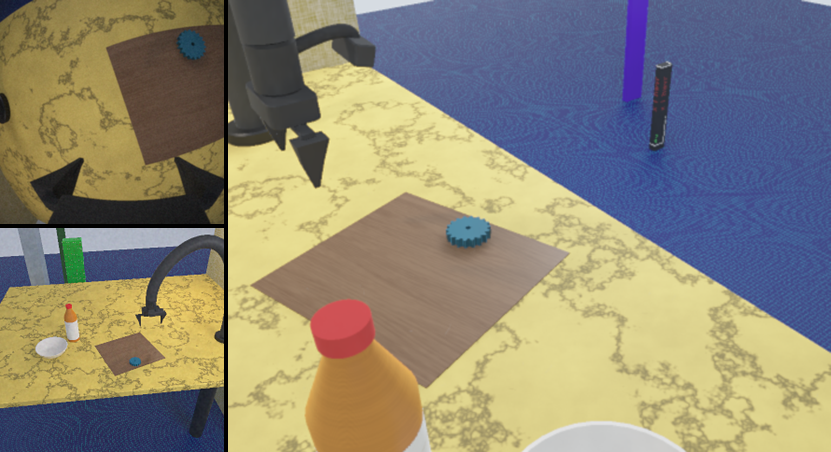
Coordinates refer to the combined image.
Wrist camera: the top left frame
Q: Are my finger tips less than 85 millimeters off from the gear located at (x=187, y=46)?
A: no
